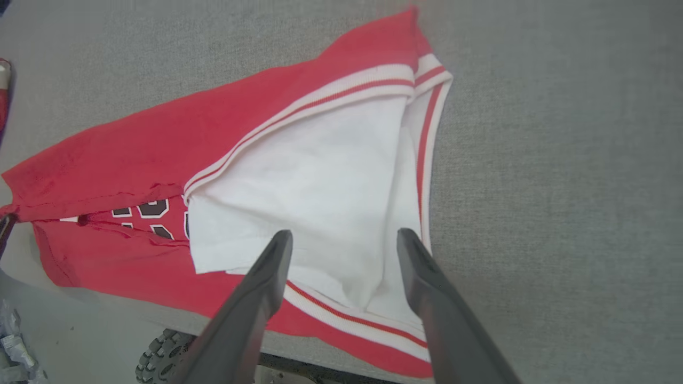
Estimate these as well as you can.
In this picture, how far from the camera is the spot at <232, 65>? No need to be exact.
The spot at <232, 65> has a depth from the camera of 18 cm.
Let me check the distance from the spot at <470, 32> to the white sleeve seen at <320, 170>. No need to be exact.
Straight-line distance, the spot at <470, 32> to the white sleeve seen at <320, 170>: 10 cm.
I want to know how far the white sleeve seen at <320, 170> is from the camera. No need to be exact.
From the lens, the white sleeve seen at <320, 170> is about 14 cm away.
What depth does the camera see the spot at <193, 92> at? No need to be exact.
The spot at <193, 92> appears at a camera distance of 19 cm.
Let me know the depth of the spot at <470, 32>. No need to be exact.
Measured from the camera, the spot at <470, 32> is 13 cm away.
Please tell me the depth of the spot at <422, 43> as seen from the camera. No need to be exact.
By my estimate, the spot at <422, 43> is 13 cm from the camera.
